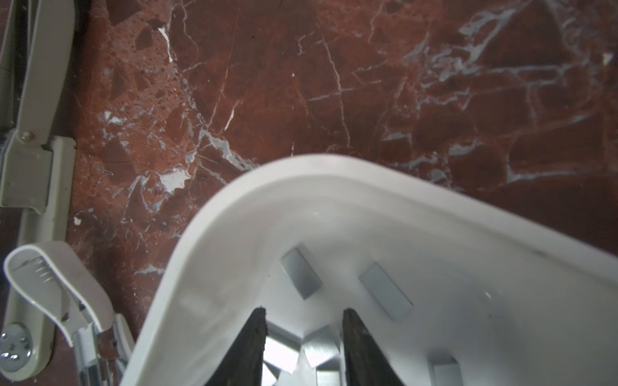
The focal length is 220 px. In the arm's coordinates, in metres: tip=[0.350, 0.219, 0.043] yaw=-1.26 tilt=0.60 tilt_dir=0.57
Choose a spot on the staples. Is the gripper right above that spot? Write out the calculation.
Staples: pixel (301, 276)
Where the gripper would land: (306, 297)
Error right in the picture ≈ -0.003 m
Error up in the picture ≈ 0.010 m
Picture right, in the arm's axes = (cos(yaw), sin(yaw)) = (cos(-1.26), sin(-1.26)) = (0.306, -0.952)
Picture up, in the arm's axes = (-sin(yaw), cos(yaw)) = (0.952, 0.306)
Move = error right × picture right + error up × picture up = -0.003 × (0.306, -0.952) + 0.010 × (0.952, 0.306) = (0.009, 0.006) m
New position = tip + move = (0.350, 0.219) + (0.009, 0.006) = (0.359, 0.225) m
Distance to move = √(0.009² + 0.006²) = 0.011 m
Lined up (within 0.02 m)? 0.011 < 0.02, so yes
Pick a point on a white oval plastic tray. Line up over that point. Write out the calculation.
White oval plastic tray: pixel (217, 217)
Where the gripper would land: (306, 297)
Error right in the picture ≈ -0.019 m
Error up in the picture ≈ 0.041 m
Picture right, in the arm's axes = (cos(yaw), sin(yaw)) = (cos(-1.26), sin(-1.26)) = (0.306, -0.952)
Picture up, in the arm's axes = (-sin(yaw), cos(yaw)) = (0.952, 0.306)
Move = error right × picture right + error up × picture up = -0.019 × (0.306, -0.952) + 0.041 × (0.952, 0.306) = (0.033, 0.031) m
New position = tip + move = (0.350, 0.219) + (0.033, 0.031) = (0.383, 0.250) m
Distance to move = √(0.033² + 0.031²) = 0.045 m
Lined up already (within 0.02 m)? 0.045 ≥ 0.02, so no
